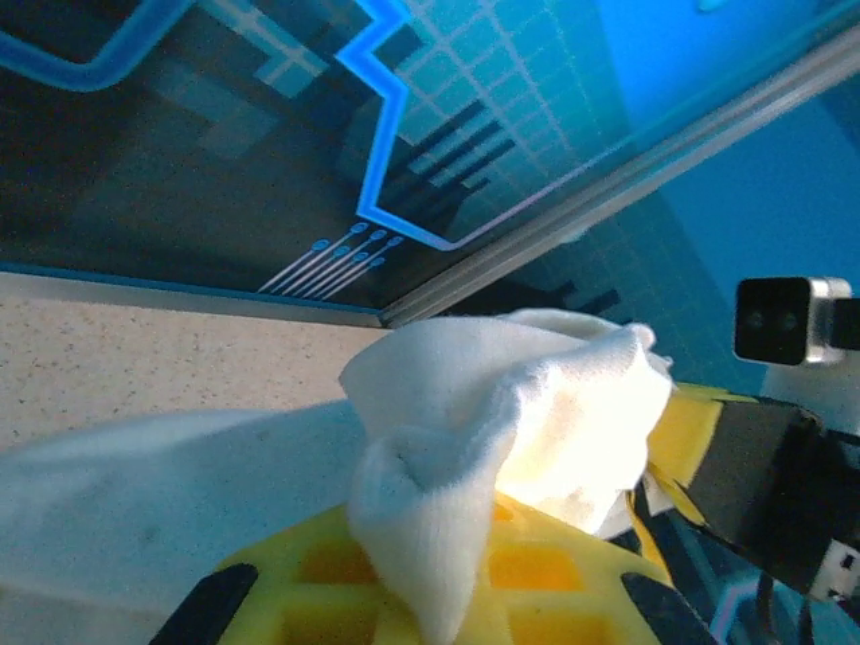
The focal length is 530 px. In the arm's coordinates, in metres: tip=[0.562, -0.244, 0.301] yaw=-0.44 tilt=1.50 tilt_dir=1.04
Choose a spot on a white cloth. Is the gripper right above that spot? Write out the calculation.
White cloth: at (532, 386)
Where the gripper would land: below the image
Gap right in the image: about -0.007 m
Gap up in the image: about 0.012 m
Image right, in the arm's axes = (cos(yaw), sin(yaw)) = (cos(-0.44), sin(-0.44)) = (0.905, -0.426)
Image up, in the arm's axes = (-sin(yaw), cos(yaw)) = (0.426, 0.905)
Move = gap right * image right + gap up * image up = -0.007 * (0.905, -0.426) + 0.012 * (0.426, 0.905) = (-0.001, 0.014) m
Target = tip + move = (0.562, -0.244) + (-0.001, 0.014) = (0.561, -0.230) m
Length of the move = sqrt((-0.001)^2 + 0.014^2) = 0.014 m
Lined up (within 0.02 m)? 0.014 < 0.02, so yes
